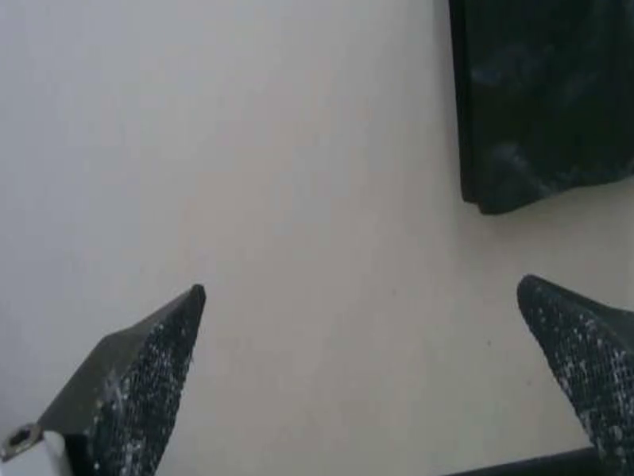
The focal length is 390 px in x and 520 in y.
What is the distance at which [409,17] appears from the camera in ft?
1.41

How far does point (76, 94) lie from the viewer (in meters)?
0.44

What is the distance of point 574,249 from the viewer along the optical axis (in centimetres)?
49.1

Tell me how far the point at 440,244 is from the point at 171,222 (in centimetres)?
32.6

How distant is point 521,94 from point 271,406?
415 millimetres

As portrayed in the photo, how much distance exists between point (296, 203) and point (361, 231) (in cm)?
8.1

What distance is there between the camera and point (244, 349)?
50.5cm

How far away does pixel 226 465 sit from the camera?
1.873 ft

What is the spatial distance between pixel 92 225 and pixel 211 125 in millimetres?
172

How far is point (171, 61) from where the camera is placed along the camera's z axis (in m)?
0.43

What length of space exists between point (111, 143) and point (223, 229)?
142 mm

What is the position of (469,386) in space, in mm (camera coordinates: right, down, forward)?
(211, 155, 524)

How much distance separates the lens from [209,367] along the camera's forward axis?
52.5 centimetres

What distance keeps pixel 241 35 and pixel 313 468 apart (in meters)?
0.44

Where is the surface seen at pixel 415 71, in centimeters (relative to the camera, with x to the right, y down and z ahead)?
(11.1, -14.0, 43.8)

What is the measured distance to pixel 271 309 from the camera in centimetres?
48.7

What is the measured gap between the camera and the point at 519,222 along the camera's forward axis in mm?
483

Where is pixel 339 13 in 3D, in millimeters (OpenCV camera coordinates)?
(25, -182, 426)
